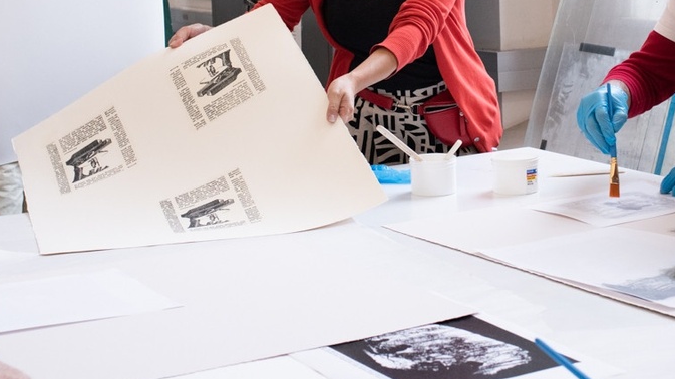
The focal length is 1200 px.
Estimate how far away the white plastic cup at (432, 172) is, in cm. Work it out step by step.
Endpoints: (410, 174), (456, 174)
True span ≈ 7.7 cm
Span in the image = 456 − 410 = 46 px
Depth = focal length × true span / span in the image = 1200 × 7.7 / 46 = 200.9 cm
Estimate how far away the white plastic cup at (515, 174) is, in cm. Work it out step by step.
Endpoints: (516, 148), (516, 195)
True span ≈ 8.0 cm
Span in the image = 195 − 148 = 47 px
Depth = focal length × true span / span in the image = 1200 × 8.0 / 47 = 204.3 cm
